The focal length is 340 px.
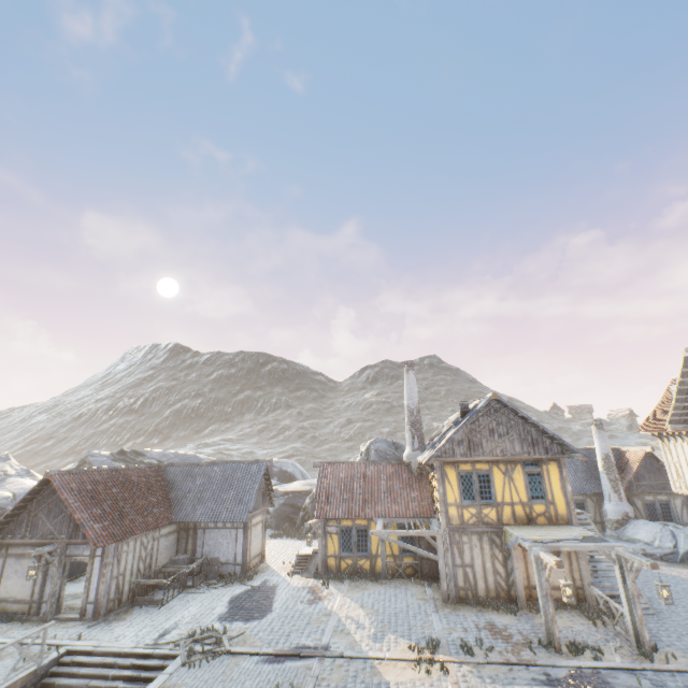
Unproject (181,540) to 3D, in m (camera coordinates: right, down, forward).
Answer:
(-9.45, 11.39, 19.97)

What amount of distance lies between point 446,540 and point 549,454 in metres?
6.21

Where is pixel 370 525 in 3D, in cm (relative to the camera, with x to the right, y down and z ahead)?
(146, 1007, 1912)

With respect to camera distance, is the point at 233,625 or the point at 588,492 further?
the point at 588,492

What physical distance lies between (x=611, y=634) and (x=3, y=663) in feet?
68.9

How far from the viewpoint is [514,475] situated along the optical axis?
16125 mm

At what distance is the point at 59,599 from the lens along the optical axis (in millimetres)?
14930

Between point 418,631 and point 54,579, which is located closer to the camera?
point 418,631

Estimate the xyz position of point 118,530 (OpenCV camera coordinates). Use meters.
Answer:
(-10.43, 8.64, 15.93)

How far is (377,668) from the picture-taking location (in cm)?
1077

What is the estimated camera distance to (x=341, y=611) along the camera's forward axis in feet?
48.1

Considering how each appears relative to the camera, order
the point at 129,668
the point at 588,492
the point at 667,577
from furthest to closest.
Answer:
the point at 588,492 > the point at 667,577 > the point at 129,668

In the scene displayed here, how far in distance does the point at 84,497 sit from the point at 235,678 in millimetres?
10815

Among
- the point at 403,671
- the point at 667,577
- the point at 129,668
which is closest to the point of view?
the point at 403,671

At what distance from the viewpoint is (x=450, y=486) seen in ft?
53.6

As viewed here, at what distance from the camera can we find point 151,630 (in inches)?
533

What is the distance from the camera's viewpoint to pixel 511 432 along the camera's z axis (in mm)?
16422

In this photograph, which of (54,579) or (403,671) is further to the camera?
(54,579)

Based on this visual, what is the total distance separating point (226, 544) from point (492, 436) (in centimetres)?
1578

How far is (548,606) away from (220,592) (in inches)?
569

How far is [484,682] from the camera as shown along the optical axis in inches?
393

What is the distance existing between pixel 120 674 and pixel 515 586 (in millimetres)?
15151

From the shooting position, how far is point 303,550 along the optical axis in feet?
68.7
